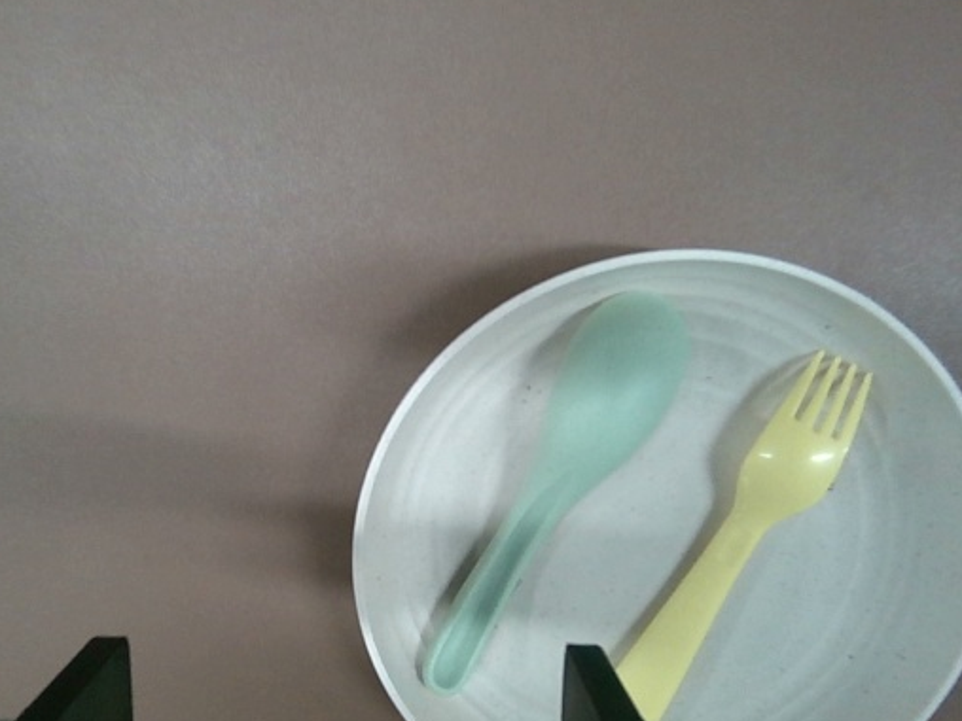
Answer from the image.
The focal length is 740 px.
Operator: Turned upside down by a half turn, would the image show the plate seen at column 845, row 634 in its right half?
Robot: no
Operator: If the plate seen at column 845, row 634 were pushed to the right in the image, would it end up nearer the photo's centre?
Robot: no
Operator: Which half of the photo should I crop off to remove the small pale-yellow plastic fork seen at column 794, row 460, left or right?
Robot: right
